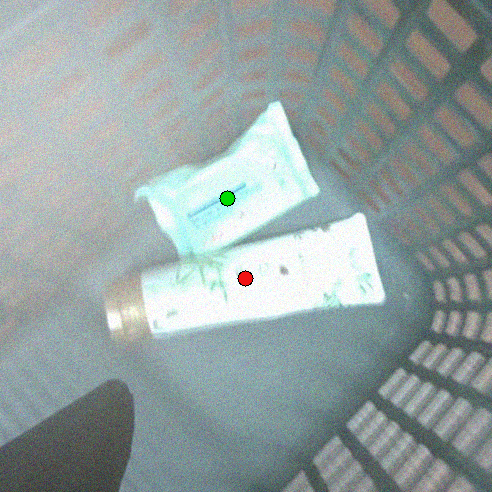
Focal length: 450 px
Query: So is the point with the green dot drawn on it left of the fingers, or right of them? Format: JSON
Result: {"estimate": "left"}
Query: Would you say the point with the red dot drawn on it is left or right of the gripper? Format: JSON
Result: {"estimate": "left"}
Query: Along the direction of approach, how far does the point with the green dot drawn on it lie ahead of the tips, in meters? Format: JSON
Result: {"estimate_m": 0.260}
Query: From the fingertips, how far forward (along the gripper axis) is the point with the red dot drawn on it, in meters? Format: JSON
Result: {"estimate_m": 0.232}
